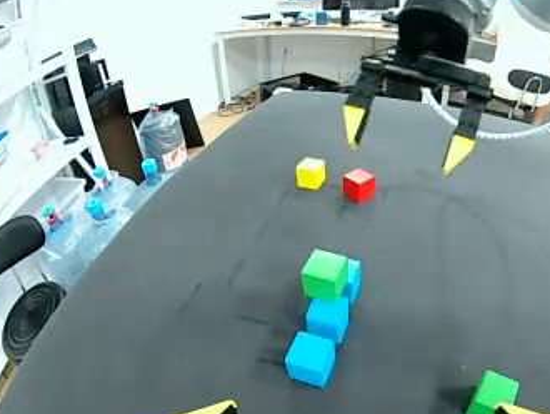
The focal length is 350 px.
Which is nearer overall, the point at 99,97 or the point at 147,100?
the point at 99,97

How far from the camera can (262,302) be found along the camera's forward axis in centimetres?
33.5

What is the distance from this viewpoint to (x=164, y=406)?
10.21 inches

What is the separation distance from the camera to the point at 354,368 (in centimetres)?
26.1

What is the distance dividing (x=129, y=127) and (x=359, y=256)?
6.023 feet

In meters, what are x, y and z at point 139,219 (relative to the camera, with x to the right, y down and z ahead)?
(-0.202, 0.010, 0.494)

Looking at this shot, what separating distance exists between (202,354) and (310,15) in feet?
9.18

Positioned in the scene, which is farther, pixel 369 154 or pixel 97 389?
pixel 369 154

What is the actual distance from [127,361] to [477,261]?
38.4cm

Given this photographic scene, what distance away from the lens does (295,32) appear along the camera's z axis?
240.1cm

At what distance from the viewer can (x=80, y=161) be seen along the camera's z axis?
5.400 ft

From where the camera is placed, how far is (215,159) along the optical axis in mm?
603

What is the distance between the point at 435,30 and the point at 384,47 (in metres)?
2.98

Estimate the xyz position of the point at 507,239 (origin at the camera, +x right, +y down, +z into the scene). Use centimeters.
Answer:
(27.6, 3.0, 35.4)

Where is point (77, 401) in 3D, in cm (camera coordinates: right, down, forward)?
(-21.1, 17.1, 27.2)

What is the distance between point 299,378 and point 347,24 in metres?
2.56

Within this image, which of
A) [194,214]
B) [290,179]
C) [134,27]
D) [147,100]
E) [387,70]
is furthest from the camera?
[147,100]

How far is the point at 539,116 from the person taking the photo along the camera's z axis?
1758mm

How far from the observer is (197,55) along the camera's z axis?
270.7cm

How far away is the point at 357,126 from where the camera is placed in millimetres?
327

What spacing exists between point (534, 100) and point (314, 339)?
2.16m

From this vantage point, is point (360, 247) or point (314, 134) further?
point (314, 134)

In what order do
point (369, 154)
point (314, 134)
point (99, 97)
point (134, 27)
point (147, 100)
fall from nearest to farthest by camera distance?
point (369, 154) < point (314, 134) < point (99, 97) < point (134, 27) < point (147, 100)
